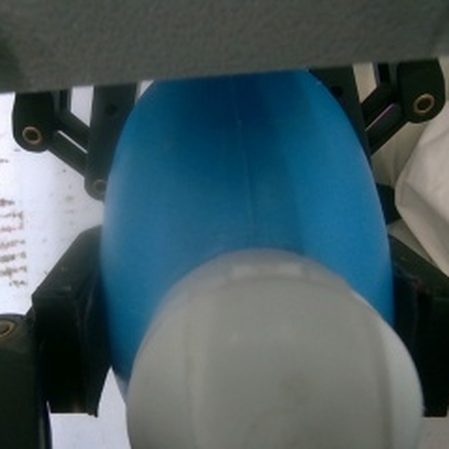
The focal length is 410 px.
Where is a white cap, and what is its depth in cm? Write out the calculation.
Location: (274, 360)
Edge pixels: (141, 348), (403, 348)
Apparent size = 403 - 141 = 262 px
Physical size ≈ 3.7 cm
Distance from the camera = focal length * physical size / apparent size = 410 * 3.7 / 262 = 5.8 cm
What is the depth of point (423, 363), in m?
0.073
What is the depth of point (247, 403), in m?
0.052
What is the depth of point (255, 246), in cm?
6.7
